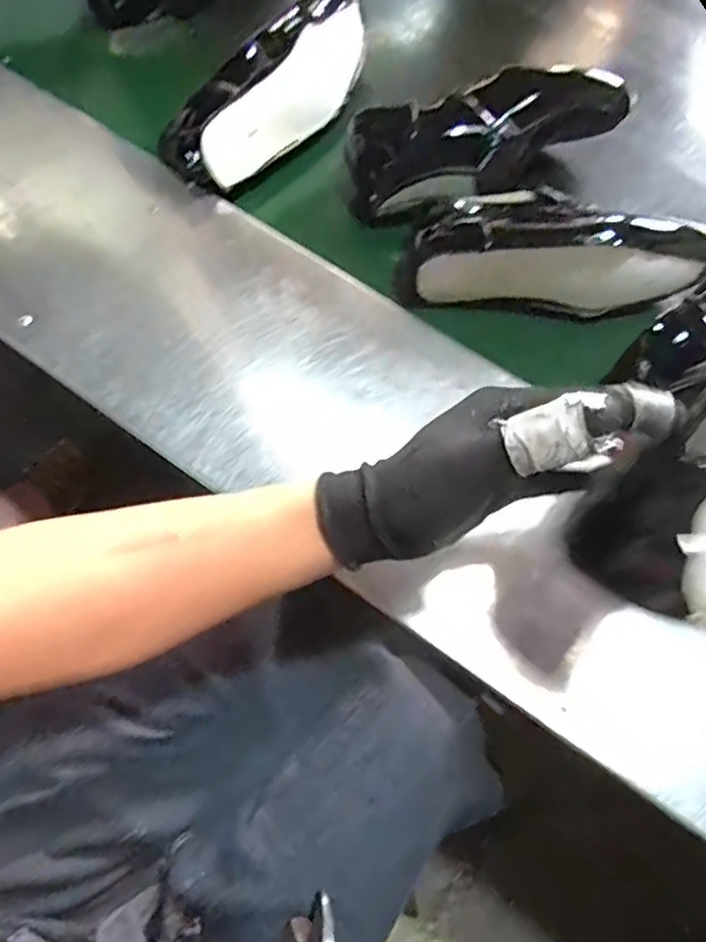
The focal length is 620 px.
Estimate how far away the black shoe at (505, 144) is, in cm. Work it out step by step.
Opposite edges: (350, 175), (630, 93)
Actual span across the line of sight ~ 28.2 cm
Span in the image = sqrt((630 - 350)**2 + (175 - 93)**2) = 292 px
Depth = focal length * actual span / span in the image = 620 * 28.2 / 292 = 59.9 cm
